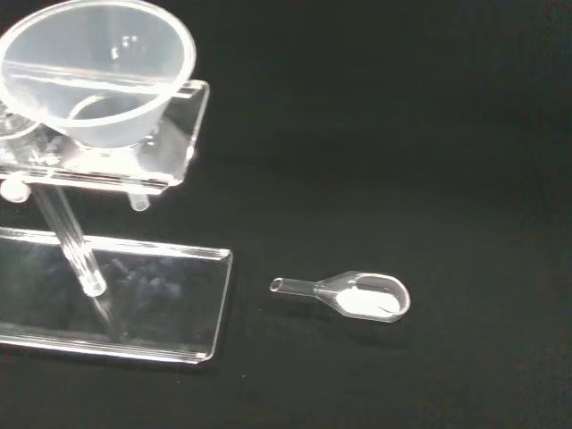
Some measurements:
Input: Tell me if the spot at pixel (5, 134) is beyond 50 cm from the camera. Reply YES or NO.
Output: NO.
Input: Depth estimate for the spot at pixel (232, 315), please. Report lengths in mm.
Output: Somewhere near 414 mm.
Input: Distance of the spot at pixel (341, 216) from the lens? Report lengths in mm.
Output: That's 476 mm.
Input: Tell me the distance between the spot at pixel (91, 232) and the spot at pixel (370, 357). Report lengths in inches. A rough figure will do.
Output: Around 10 in.
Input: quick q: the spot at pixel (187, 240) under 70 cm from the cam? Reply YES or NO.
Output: YES.
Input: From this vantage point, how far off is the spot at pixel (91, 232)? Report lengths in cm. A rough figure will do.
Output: Approximately 46 cm.
